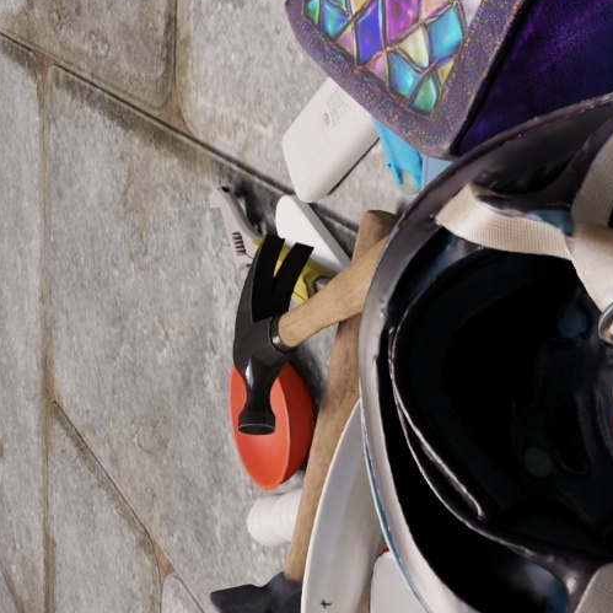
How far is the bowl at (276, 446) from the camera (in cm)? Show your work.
Edge pixels: (287, 362), (287, 481)
Physical size across the line of sight ≈ 10.1 cm
Size in the image = 481 - 362 = 119 px
Focal length ≈ 1130 px
Depth = focal length · physical size / size in the image = 1130 · 10.1 / 119 = 95.9 cm
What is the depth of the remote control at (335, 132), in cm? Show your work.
Edge pixels: (366, 110), (293, 191)
Physical size across the line of sight ≈ 8.0 cm
Size in the image = √((366 - 293)² + (191 - 110)²) = 109 px
Depth = focal length · physical size / size in the image = 1130 · 8.0 / 109 = 82.9 cm
